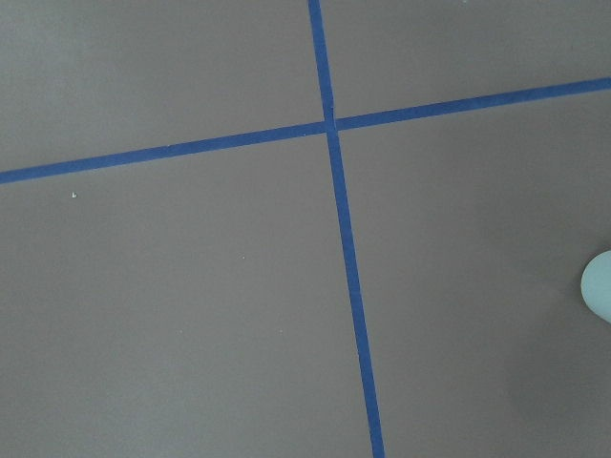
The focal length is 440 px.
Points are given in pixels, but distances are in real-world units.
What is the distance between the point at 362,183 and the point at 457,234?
89 mm

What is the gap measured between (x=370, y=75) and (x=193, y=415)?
323 mm

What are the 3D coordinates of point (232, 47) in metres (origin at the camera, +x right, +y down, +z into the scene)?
(-0.061, -0.153, 0.368)

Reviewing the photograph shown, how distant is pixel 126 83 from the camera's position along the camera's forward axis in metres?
0.372

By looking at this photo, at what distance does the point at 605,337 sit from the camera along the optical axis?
366 millimetres

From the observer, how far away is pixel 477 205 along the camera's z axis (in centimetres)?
36.6

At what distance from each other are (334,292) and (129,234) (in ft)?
0.592

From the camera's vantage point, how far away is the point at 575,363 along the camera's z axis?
367 mm

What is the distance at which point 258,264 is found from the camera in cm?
37.3

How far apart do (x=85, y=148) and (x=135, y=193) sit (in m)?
0.057

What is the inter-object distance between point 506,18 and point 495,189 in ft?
0.457

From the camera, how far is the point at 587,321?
14.41 inches

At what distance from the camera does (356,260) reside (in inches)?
14.59

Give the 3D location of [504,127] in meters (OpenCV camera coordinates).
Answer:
(0.163, -0.085, 0.363)

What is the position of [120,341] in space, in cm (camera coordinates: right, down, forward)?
(-15.8, 9.4, 37.9)

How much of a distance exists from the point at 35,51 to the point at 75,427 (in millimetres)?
325

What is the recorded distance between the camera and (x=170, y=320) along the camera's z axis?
0.377m

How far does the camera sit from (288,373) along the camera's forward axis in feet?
1.230
